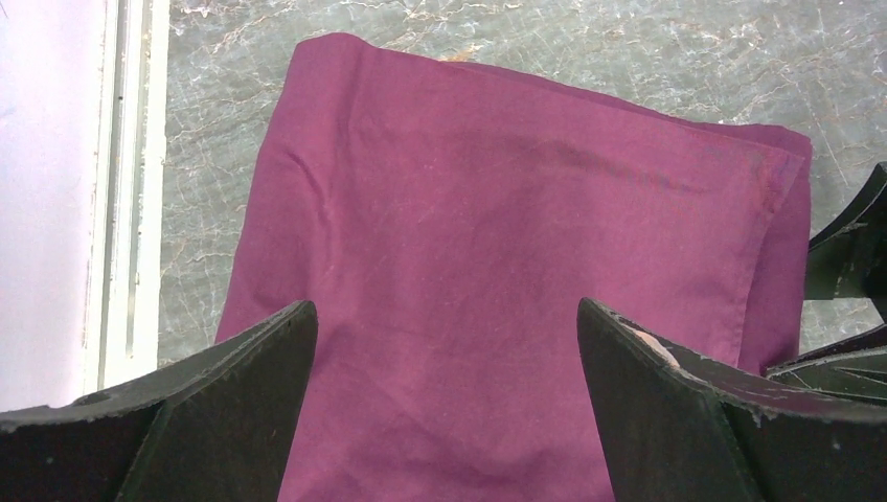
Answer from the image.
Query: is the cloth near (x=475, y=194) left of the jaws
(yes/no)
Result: No.
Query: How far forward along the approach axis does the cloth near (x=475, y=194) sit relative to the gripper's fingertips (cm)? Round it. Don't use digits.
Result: Fourteen centimetres.
